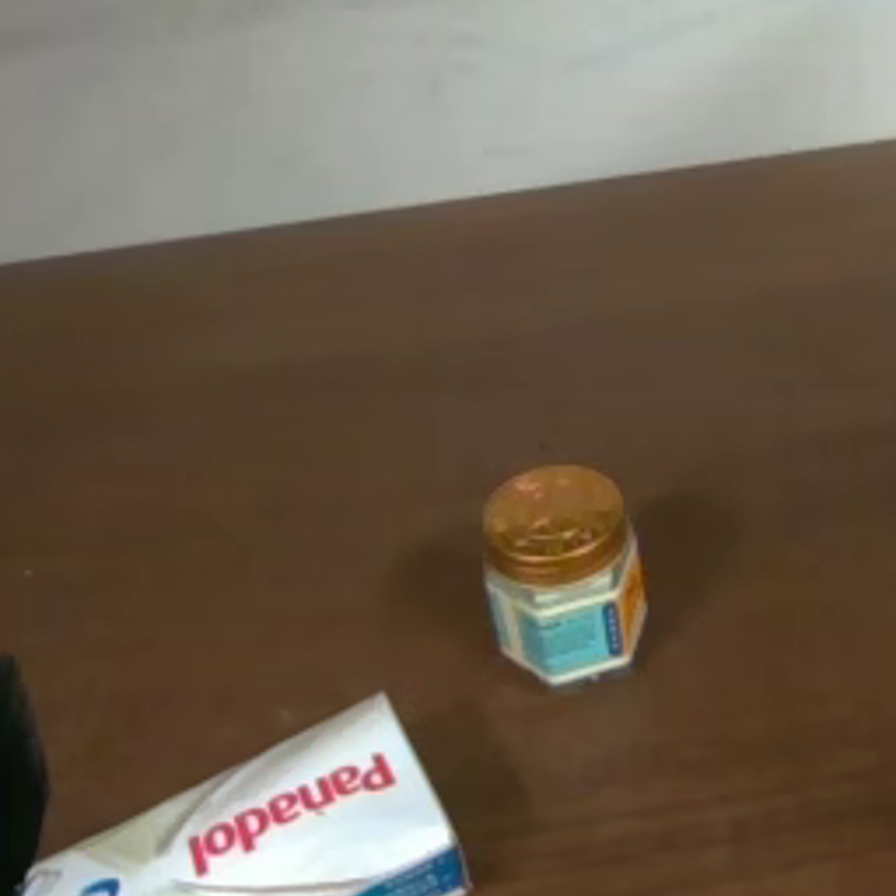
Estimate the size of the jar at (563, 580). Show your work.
Actual size ≈ 6.1 cm
Edges: (547, 466), (578, 681)
Apparent size = √((578 − 547)² + (681 − 466)²) = 217 px
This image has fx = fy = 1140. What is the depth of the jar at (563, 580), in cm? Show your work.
Depth = focal length × actual size ÷ apparent size = 1140 × 6.1 ÷ 217 = 32.0 cm
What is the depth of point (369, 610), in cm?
36.2
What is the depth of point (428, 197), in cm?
64.7
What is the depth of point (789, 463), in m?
0.40
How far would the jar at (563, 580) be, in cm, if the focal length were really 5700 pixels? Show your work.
Depth = focal length × actual size ÷ apparent size = 5700 × 6.1 ÷ 217 = 160.2 cm
